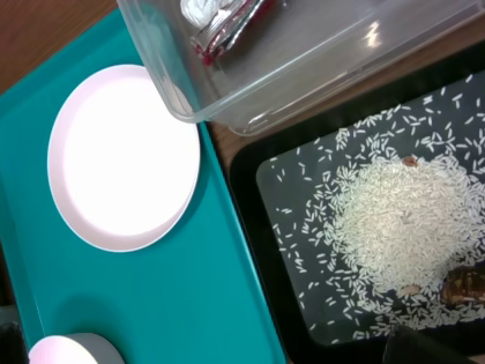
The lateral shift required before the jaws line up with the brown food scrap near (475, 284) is seven inches to the right.
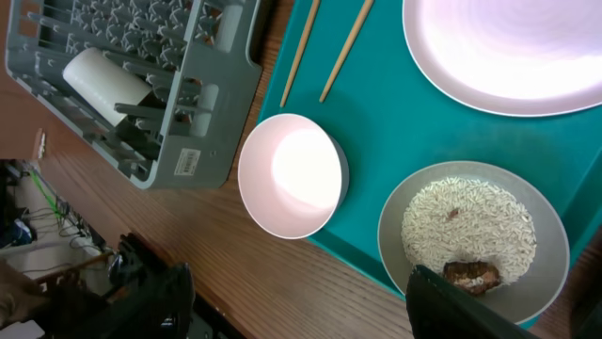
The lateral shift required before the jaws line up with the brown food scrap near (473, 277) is five inches to the right.
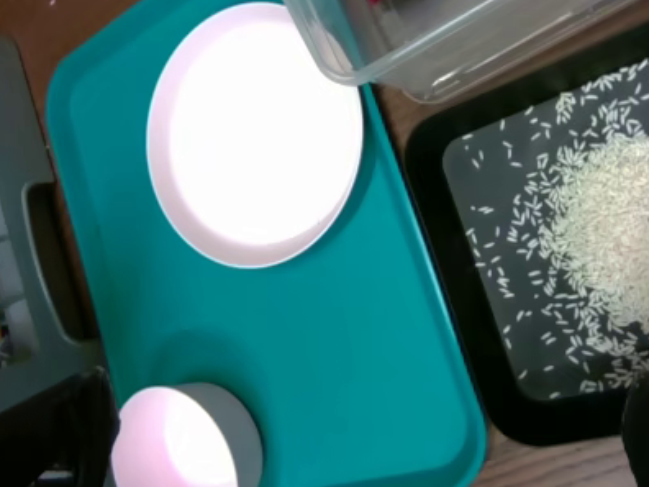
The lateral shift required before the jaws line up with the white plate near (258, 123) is three inches to the left.
